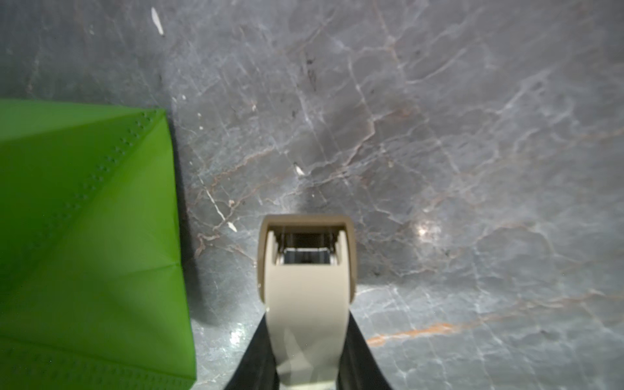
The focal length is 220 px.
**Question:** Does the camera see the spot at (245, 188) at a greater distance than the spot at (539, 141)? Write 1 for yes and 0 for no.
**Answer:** 1

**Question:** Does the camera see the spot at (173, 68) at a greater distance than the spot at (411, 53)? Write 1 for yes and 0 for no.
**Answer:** 1

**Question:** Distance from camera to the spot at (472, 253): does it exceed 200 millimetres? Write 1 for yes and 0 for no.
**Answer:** 0

